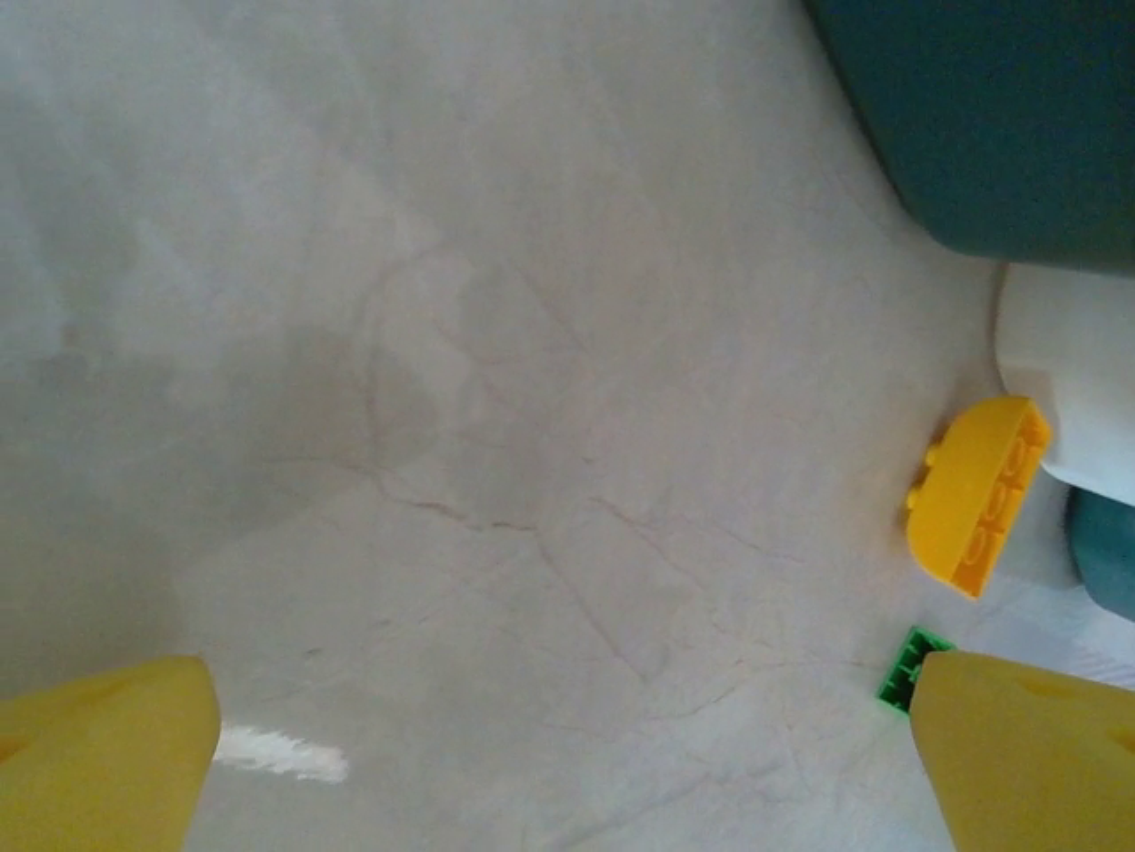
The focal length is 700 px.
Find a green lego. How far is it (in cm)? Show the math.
Position in the image: (896, 691)
Opposite edges: (889, 706), (935, 634)
Size in pixels = √((935 - 889)² + (706 - 634)²) = 85 px
Physical size ≈ 3.2 cm
Depth = focal length · physical size / size in pixels = 700 · 3.2 / 85 = 26.4 cm
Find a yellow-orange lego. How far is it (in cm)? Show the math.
Position in the image: (983, 465)
Opposite edges: (931, 573), (1010, 397)
Size in pixels = √((1010 - 931)² + (573 - 397)²) = 193 px
Physical size ≈ 6.1 cm
Depth = focal length · physical size / size in pixels = 700 · 6.1 / 193 = 22.1 cm
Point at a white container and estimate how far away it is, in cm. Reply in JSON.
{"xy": [1066, 323], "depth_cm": 21.1}
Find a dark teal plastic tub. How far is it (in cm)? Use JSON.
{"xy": [995, 105], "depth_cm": 12.8}
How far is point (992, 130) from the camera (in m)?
0.133
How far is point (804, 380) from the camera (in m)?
0.179
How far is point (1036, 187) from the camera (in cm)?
14.0
